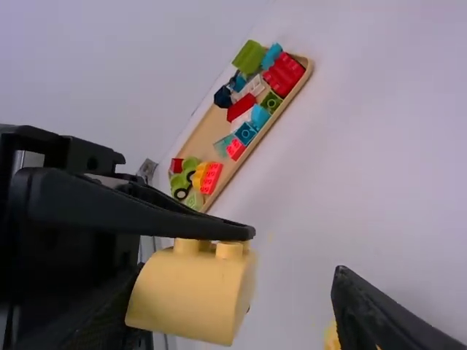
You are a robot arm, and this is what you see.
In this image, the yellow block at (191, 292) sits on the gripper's left.
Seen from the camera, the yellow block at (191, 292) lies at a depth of 9 cm.
